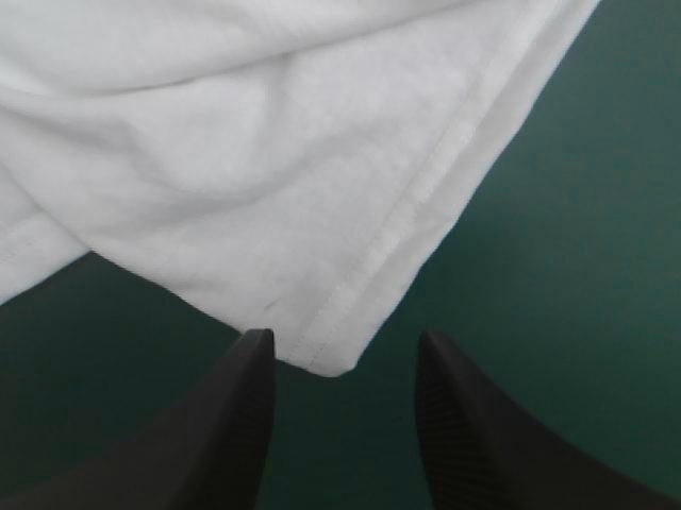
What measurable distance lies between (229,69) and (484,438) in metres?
0.141

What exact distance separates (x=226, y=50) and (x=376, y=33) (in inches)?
1.93

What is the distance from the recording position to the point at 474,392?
9.1 cm

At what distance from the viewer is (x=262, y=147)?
6.97 inches

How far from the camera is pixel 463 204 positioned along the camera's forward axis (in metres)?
0.176

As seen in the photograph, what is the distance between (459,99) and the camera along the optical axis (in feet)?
0.558

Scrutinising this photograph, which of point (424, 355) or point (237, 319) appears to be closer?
point (424, 355)

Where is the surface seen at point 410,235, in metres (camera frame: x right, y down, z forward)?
(0.024, 0.002, 0.179)

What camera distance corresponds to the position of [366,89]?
0.564ft

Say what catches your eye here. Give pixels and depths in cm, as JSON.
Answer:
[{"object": "t-shirt", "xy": [267, 159], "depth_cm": 17.8}]

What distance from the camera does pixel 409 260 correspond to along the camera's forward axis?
18.0 cm

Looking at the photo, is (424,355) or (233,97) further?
(233,97)

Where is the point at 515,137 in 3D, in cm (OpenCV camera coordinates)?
(5.7, -3.0, 17.1)

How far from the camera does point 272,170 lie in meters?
0.178

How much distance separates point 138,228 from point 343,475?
0.382 feet

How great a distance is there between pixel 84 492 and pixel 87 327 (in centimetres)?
15.0

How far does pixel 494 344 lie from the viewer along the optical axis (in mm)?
183
